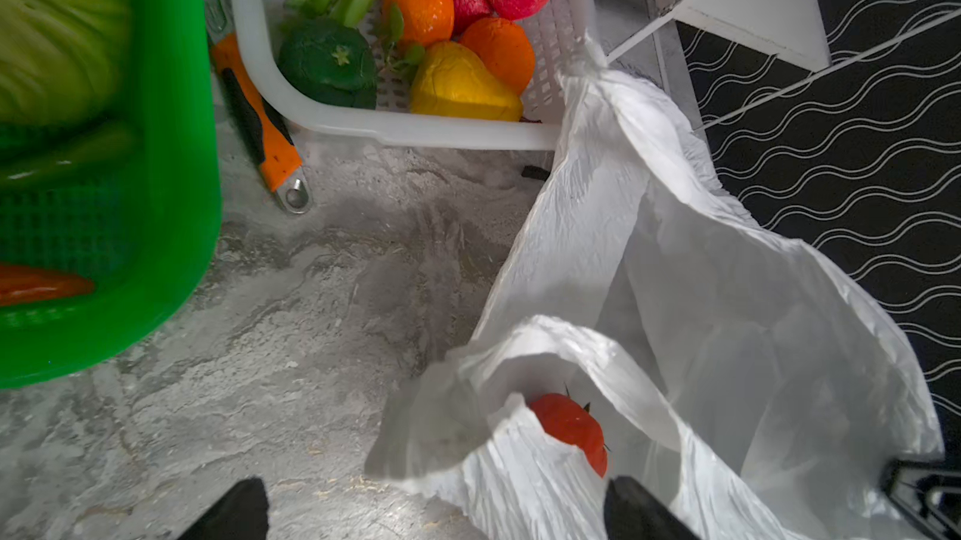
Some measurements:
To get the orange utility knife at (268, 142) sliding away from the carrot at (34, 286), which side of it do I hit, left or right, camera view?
Left
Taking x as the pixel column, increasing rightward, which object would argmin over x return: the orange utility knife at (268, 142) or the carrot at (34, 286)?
The carrot
